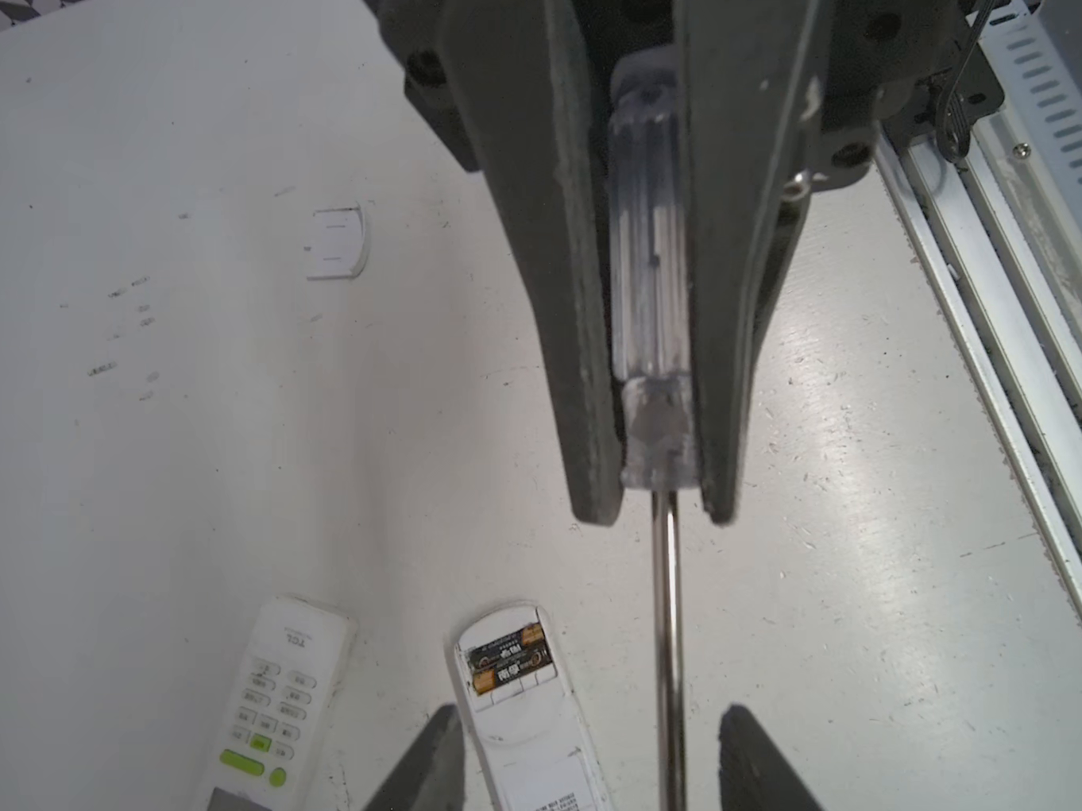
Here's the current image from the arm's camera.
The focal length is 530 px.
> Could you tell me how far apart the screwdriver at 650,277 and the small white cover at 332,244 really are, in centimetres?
Best guess: 35.5 centimetres.
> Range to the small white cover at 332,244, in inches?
Estimated at 14.6 inches.
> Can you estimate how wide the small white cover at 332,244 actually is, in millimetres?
The small white cover at 332,244: about 47 millimetres.
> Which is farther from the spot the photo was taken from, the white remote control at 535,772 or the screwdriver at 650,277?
The farther one is the white remote control.
